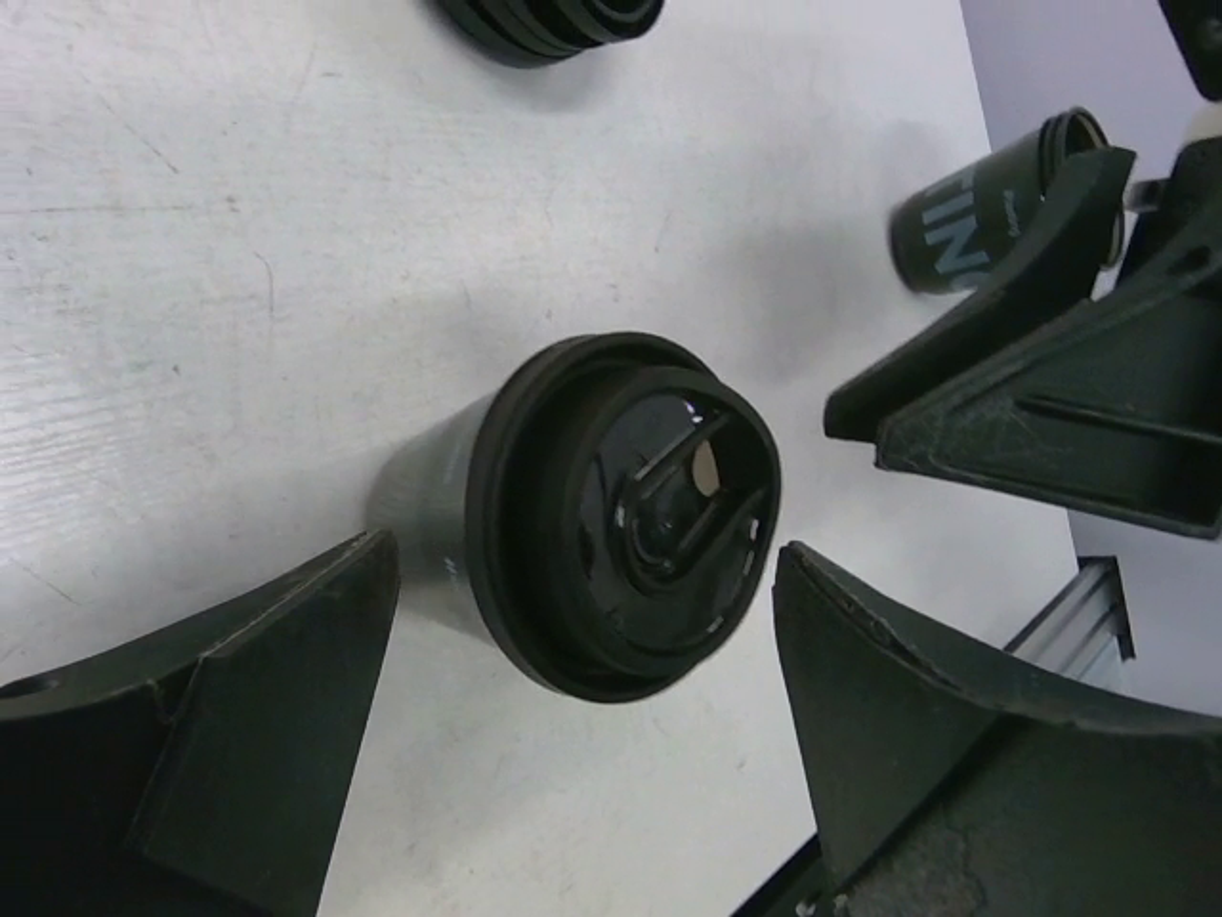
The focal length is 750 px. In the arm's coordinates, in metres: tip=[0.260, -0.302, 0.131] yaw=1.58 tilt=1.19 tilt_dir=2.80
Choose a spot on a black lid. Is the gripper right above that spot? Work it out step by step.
Black lid: pixel (642, 472)
Spot straight below the gripper: (572, 554)
Error right in the picture ≈ 0.018 m
Error up in the picture ≈ 0.019 m
Picture right, in the arm's axes = (cos(yaw), sin(yaw)) = (cos(1.58), sin(1.58)) = (-0.009, 1.000)
Picture up, in the arm's axes = (-sin(yaw), cos(yaw)) = (-1.000, -0.009)
Move = error right × picture right + error up × picture up = 0.018 × (-0.009, 1.000) + 0.019 × (-1.000, -0.009) = (-0.019, 0.018) m
Target = tip + move = (0.260, -0.302) + (-0.019, 0.018) = (0.241, -0.284) m
Length of the move = √((-0.019)² + 0.018²) = 0.026 m
Lined up (within 0.02 m)? 0.026 ≥ 0.02, so no
